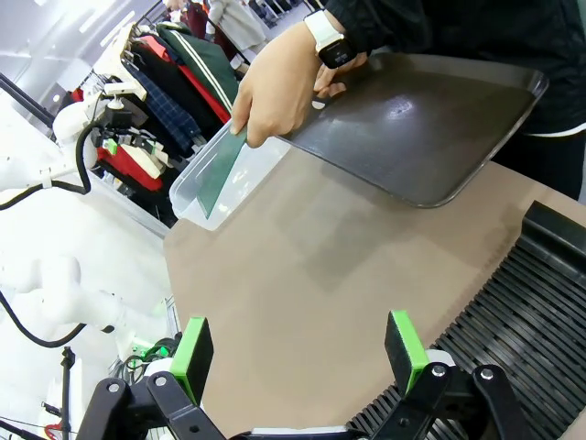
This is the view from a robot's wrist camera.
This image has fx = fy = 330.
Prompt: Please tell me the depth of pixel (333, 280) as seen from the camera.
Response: Approximately 48.7 cm.

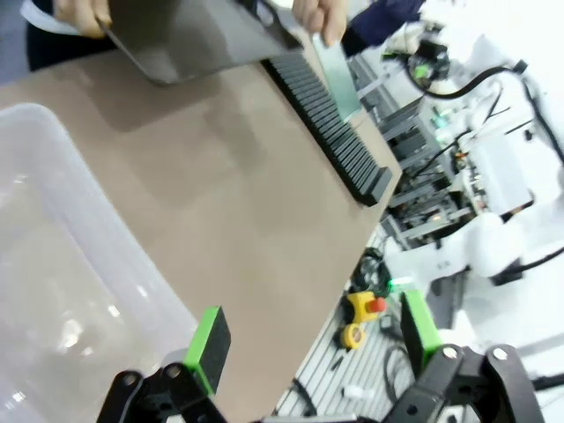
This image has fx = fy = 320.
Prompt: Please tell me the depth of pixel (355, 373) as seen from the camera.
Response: Approximately 75.4 cm.

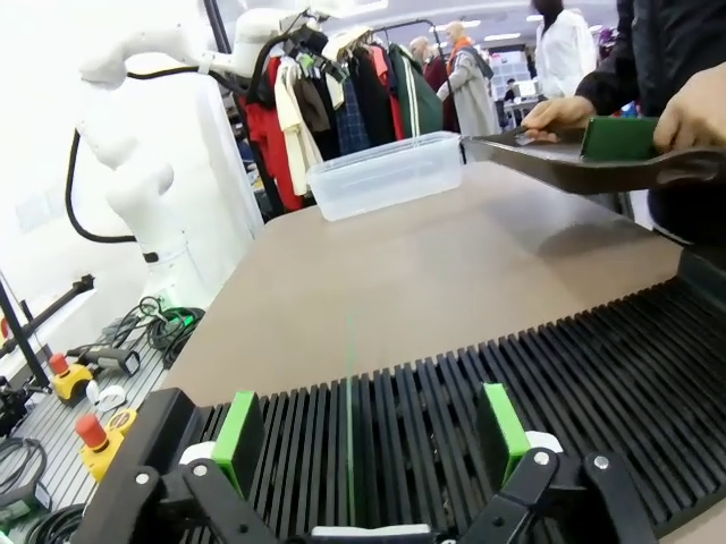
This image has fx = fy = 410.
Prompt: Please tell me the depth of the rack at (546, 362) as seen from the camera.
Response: Approximately 24.9 cm.

